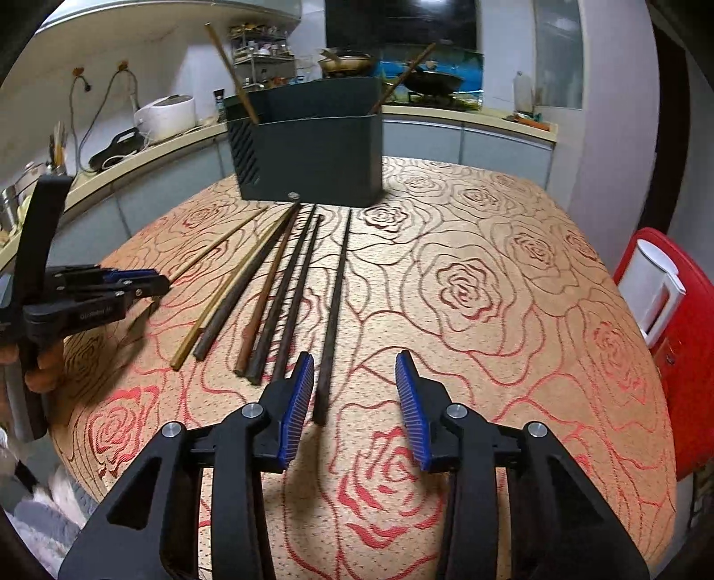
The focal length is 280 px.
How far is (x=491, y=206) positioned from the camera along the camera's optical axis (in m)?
0.33

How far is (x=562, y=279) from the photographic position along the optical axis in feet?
0.68

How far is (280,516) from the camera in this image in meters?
0.09

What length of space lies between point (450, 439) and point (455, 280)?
162mm

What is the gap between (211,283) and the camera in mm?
219

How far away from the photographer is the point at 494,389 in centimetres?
13.5

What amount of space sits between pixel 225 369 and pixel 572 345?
23.9 centimetres

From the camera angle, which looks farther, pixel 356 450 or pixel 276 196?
pixel 276 196

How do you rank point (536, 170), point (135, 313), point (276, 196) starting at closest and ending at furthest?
point (135, 313) → point (276, 196) → point (536, 170)

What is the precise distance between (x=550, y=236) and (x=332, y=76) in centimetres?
134.9

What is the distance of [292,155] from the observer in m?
0.31

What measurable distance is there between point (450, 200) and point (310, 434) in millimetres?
333

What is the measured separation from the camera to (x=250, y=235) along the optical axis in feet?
0.93

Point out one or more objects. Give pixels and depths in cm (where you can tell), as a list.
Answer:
- white kettle (656, 290)
- rice cooker (165, 116): 75.7 cm

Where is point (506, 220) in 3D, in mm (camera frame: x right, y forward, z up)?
(192, 303, 92)

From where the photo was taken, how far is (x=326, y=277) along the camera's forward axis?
0.22 m

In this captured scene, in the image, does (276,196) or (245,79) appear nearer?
(276,196)

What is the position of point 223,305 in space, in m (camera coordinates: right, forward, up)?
(-0.099, 0.190, -0.010)
